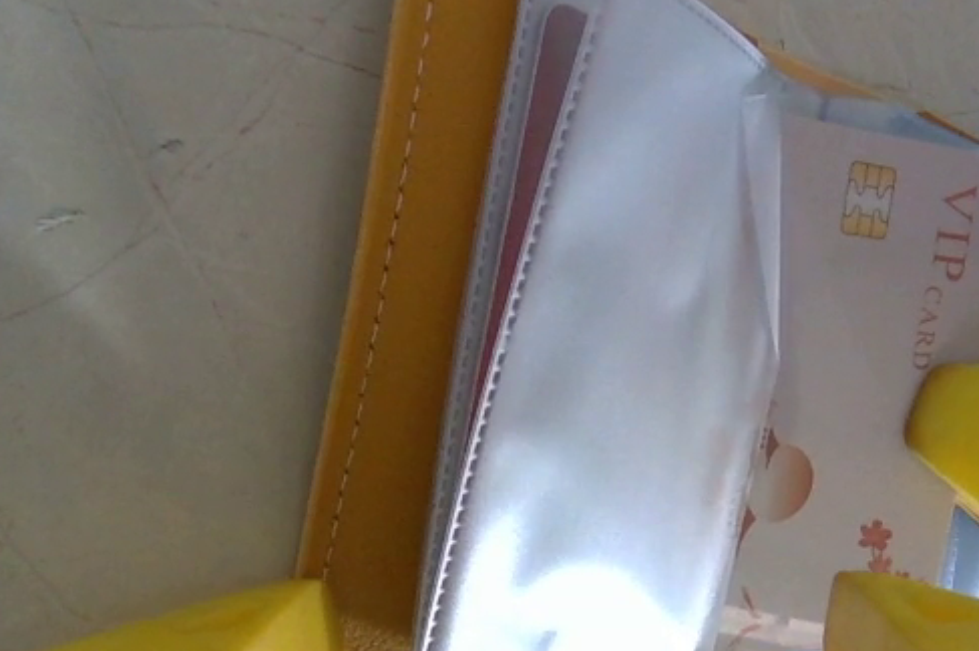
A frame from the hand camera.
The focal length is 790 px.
Q: If the white card at (883, 356) were slid straight up to the top edge of the photo, would it still be in the right half?
(A) yes
(B) no
A: (A) yes
Q: Is the white card at (883, 356)'s pixel x-coordinate less than half the image width?
(A) no
(B) yes
A: (A) no
